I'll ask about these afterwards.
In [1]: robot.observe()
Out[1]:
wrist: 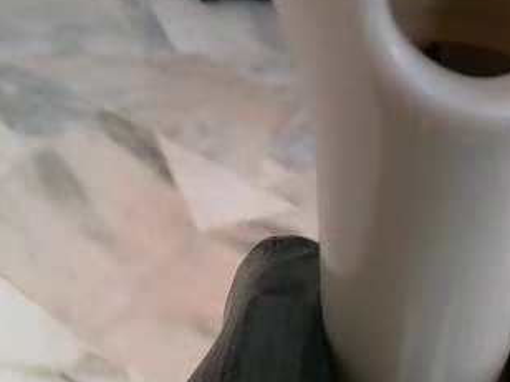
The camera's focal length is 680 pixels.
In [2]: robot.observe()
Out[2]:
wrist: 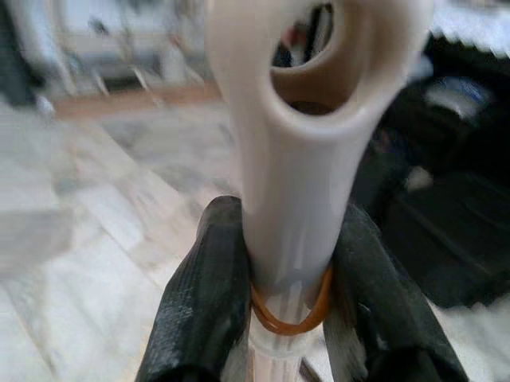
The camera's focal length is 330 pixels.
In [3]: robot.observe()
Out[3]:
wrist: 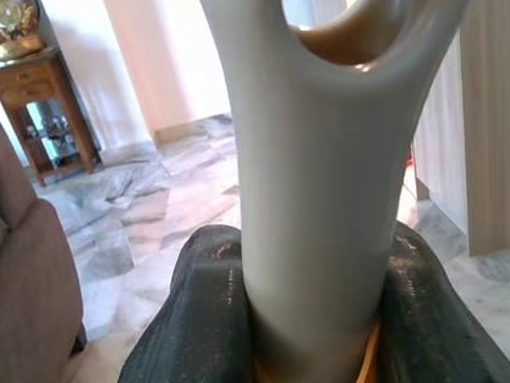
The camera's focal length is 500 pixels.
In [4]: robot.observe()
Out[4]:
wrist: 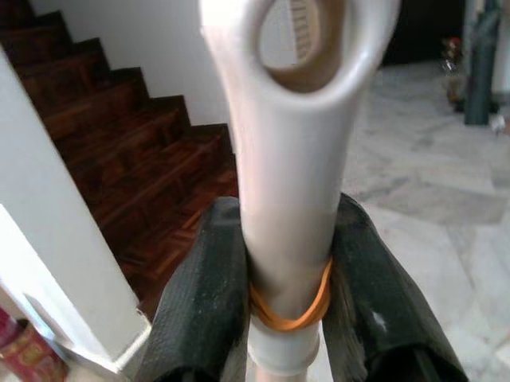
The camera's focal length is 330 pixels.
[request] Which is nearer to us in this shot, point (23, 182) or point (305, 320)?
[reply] It looks like point (305, 320) is nearer.
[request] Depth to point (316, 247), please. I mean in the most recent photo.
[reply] It's about 65 mm away.
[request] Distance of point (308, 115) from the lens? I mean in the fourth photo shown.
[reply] It's 71 mm away.
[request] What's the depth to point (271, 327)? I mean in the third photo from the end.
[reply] That's 77 mm.
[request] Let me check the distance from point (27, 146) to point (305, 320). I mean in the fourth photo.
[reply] My estimate is 756 mm.
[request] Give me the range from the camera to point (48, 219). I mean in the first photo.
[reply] Approximately 1096 mm.
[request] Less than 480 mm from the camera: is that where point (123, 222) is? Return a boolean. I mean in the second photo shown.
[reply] False
